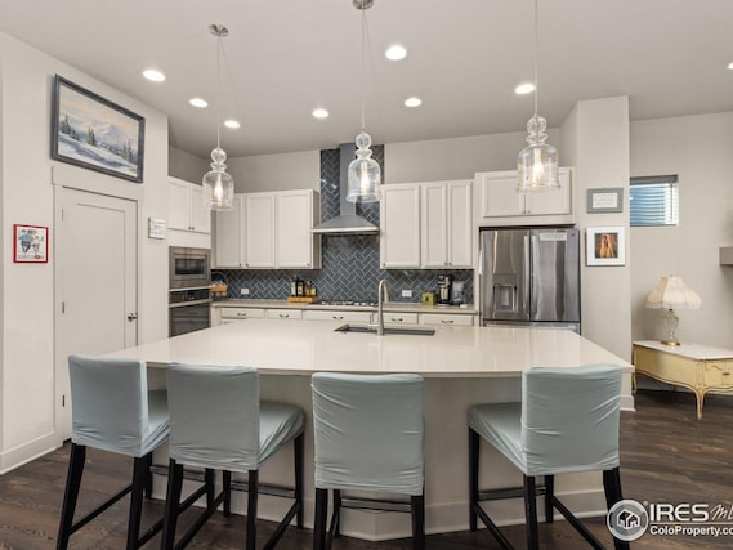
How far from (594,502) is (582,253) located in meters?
2.44

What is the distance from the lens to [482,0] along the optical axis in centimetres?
237

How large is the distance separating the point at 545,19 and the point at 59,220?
12.0 ft

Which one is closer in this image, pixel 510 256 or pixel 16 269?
pixel 16 269

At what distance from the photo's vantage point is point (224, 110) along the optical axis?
3.88 metres

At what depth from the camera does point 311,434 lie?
2.03 metres

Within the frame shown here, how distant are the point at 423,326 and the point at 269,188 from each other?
3.43 meters

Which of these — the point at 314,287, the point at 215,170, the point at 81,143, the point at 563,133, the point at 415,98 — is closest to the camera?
the point at 215,170

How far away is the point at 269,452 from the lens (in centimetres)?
168

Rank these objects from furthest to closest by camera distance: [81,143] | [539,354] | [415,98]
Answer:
[415,98] → [81,143] → [539,354]

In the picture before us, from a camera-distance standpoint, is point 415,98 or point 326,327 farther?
point 415,98

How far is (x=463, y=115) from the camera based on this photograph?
412 centimetres

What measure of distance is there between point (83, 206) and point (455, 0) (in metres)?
3.08

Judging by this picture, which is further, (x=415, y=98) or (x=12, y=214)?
(x=415, y=98)

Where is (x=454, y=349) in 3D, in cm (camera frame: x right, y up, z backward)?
(45, -39, -211)

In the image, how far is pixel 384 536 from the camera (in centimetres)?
195

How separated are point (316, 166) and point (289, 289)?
65.7 inches

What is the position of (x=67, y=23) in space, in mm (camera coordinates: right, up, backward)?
(-1911, 1604, -2493)

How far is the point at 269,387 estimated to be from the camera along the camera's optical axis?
208 centimetres

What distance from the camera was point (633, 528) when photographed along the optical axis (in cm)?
205

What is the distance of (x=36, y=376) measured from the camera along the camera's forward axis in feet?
9.13

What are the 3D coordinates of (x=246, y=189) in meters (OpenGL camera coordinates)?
(-1.68, 1.18, -5.53)

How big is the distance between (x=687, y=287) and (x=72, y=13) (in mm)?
5361
